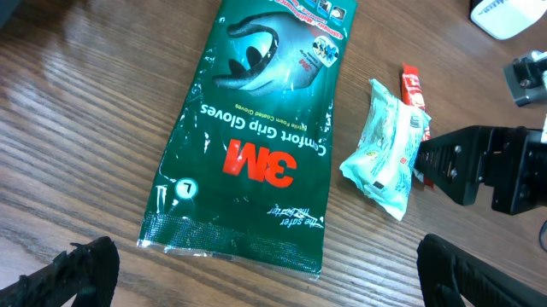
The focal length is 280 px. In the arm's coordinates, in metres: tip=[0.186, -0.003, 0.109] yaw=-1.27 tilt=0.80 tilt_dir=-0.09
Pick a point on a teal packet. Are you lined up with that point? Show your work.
Teal packet: pixel (236, 209)
Going straight down, the gripper lands at: (211, 239)
Offset right in the image ≈ 0.017 m
Offset up in the image ≈ 0.023 m
Image right, in the arm's axes = (cos(yaw), sin(yaw)) = (cos(-1.27), sin(-1.27)) = (0.296, -0.955)
Image up, in the arm's axes = (-sin(yaw), cos(yaw)) = (0.955, 0.296)
Move = offset right × image right + offset up × image up = 0.017 × (0.296, -0.955) + 0.023 × (0.955, 0.296) = (0.027, -0.009) m
Target = tip + move = (0.186, -0.003) + (0.027, -0.009) = (0.213, -0.012) m
Distance to move = √(0.027² + (-0.009)²) = 0.028 m
Lined up (within 0.02 m)? 0.028 ≥ 0.02, so no
